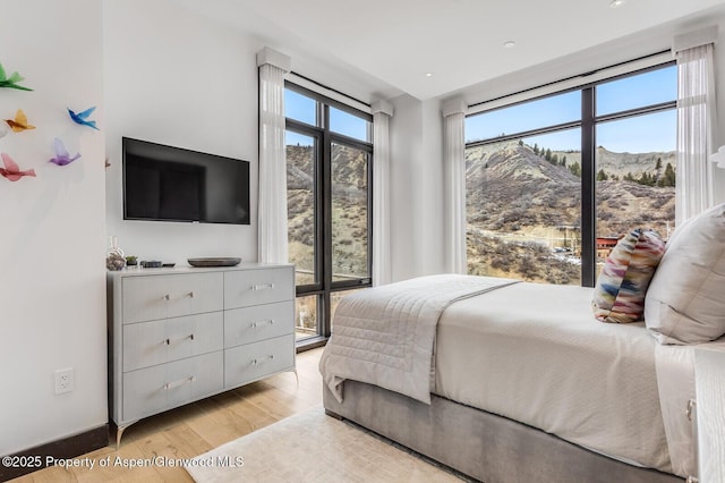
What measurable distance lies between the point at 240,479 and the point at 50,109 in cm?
189

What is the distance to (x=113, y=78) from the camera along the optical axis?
7.36 ft

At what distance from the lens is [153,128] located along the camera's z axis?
2414 millimetres

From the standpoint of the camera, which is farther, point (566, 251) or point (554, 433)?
point (566, 251)

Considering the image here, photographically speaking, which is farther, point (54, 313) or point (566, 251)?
point (566, 251)

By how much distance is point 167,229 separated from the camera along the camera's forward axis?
246 cm

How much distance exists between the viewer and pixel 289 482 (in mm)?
1503

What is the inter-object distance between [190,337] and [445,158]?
3335 millimetres

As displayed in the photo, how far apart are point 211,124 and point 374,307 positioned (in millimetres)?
1941

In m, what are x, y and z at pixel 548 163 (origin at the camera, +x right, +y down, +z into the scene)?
(1.92, -0.80, 3.70)

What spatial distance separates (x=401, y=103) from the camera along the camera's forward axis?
164 inches

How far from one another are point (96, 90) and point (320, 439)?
2.10 m

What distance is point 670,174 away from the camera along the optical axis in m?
3.06

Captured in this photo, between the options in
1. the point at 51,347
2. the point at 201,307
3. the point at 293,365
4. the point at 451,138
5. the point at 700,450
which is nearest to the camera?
the point at 700,450

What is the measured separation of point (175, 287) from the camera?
1960 mm

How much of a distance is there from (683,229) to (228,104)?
2876mm

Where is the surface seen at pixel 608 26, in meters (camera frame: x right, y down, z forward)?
(1.71, -1.49, 2.49)

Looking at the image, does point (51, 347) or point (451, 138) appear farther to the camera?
point (451, 138)

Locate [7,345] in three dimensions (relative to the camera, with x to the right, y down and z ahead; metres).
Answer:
(-1.55, 0.45, 1.57)

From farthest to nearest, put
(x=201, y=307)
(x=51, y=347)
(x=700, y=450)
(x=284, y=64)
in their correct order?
(x=284, y=64)
(x=201, y=307)
(x=51, y=347)
(x=700, y=450)

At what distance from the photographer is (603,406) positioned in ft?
3.72

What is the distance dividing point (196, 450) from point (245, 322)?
28.7 inches

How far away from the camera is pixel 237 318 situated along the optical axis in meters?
2.24
